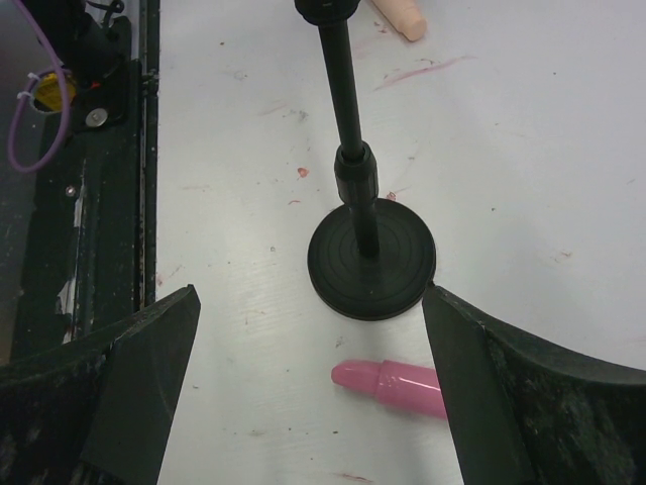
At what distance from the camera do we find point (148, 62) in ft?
1.714

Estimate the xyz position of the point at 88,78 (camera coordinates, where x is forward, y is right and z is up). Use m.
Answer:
(0.491, -0.298, 0.208)

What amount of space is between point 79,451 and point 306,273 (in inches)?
10.91

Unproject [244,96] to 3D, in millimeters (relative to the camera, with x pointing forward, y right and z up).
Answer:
(458, -94, 172)

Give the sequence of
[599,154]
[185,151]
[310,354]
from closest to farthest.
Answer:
[310,354] < [599,154] < [185,151]

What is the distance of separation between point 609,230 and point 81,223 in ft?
1.652

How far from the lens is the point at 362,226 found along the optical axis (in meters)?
0.278

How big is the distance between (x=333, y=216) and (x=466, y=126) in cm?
16.2

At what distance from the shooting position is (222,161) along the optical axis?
423 mm

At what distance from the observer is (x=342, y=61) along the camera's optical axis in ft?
0.513

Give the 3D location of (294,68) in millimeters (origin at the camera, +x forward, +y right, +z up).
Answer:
(463, -37, 207)

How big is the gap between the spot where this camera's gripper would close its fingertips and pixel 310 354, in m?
0.188

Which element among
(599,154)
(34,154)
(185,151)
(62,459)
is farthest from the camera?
(34,154)

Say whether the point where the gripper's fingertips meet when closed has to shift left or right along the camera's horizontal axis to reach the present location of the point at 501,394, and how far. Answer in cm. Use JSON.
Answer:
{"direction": "right", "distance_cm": 4.4}

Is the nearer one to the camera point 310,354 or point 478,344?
point 478,344

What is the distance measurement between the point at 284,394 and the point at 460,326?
0.237 metres

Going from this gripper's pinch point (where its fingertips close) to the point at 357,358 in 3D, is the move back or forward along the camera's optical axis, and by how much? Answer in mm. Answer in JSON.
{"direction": "forward", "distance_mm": 166}

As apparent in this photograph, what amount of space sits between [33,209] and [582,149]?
1.868 feet

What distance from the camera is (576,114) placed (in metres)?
0.373

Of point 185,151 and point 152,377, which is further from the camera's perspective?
point 185,151

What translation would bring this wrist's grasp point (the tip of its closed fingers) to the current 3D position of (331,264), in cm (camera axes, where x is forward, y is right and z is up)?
(19.1, 1.1, 0.3)

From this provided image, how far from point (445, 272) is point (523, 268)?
62mm

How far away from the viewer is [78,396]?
7.8 cm

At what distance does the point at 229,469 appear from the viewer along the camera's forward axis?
0.297 metres

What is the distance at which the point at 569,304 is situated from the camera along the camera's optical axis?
30.4 centimetres

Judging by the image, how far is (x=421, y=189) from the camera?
0.368 m

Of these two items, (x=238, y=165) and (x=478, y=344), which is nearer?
(x=478, y=344)
